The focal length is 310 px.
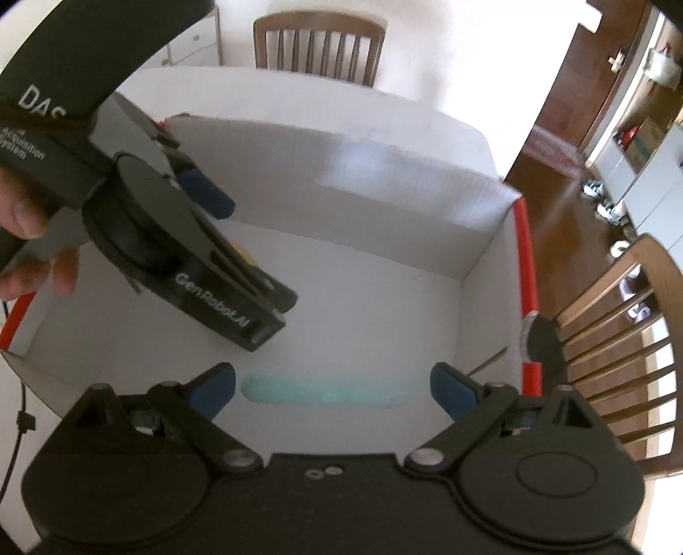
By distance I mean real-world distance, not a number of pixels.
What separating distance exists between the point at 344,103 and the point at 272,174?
0.29 m

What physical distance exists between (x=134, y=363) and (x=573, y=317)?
0.82m

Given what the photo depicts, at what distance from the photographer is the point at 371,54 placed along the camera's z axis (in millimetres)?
864

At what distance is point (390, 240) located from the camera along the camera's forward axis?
25.9 cm

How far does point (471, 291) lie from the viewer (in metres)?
0.24

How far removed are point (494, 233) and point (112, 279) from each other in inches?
11.47

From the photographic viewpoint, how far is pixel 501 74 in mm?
801

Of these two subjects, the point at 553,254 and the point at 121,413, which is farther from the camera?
the point at 553,254

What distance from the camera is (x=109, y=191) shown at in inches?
3.19

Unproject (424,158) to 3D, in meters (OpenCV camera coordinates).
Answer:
(0.060, -0.086, 0.190)

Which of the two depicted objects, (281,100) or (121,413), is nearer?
(121,413)

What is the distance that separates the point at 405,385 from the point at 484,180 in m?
0.15

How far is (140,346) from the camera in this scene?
21.4 centimetres

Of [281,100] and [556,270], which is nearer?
[281,100]

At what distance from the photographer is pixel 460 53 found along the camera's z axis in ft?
2.63

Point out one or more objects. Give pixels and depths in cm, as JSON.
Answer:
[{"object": "box", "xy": [483, 265], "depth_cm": 22.9}]

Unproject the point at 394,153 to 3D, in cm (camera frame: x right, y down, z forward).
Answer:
(4.0, -9.0, 19.2)

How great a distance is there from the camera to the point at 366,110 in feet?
1.40
